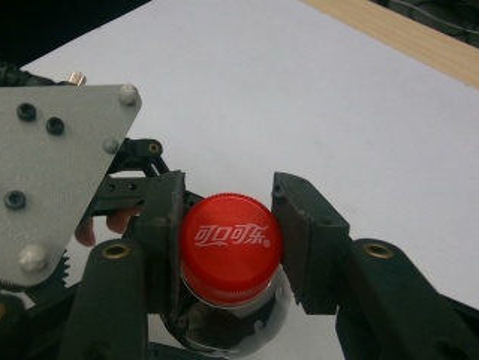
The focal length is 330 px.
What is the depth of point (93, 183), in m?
0.084
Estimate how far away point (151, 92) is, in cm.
38.5
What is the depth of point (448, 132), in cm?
32.2
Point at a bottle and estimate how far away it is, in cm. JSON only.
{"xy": [228, 318], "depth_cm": 12.7}
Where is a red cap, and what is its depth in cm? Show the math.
Location: (229, 231)
Edge pixels: (231, 194), (231, 305)
Size in the image = 305 − 194 = 111 px
Actual size ≈ 3.0 cm
Distance = focal length × actual size / size in the image = 330 × 3.0 / 111 = 8.9 cm
